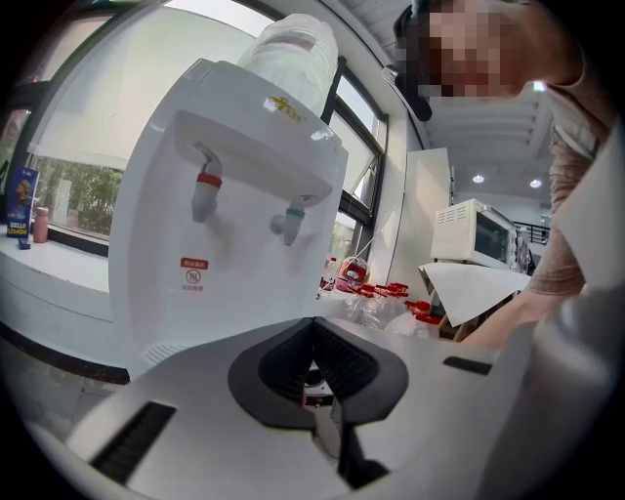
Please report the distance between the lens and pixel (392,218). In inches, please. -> 51.5 in
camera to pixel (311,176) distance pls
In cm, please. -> 20.8 cm
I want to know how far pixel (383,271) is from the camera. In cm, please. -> 128.8 cm
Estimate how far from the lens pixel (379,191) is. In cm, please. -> 143.7 cm
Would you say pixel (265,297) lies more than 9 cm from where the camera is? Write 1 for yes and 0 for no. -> 1
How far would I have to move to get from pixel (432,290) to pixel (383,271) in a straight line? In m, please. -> 0.564 m
